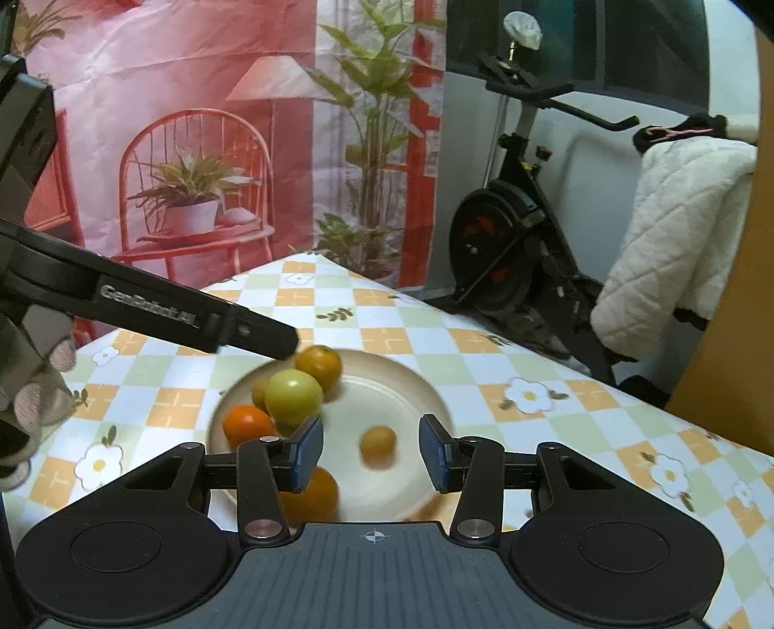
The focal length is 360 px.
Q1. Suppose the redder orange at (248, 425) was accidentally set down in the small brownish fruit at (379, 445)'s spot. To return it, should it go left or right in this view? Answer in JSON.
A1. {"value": "left"}

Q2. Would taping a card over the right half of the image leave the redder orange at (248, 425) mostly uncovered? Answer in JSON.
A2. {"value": "yes"}

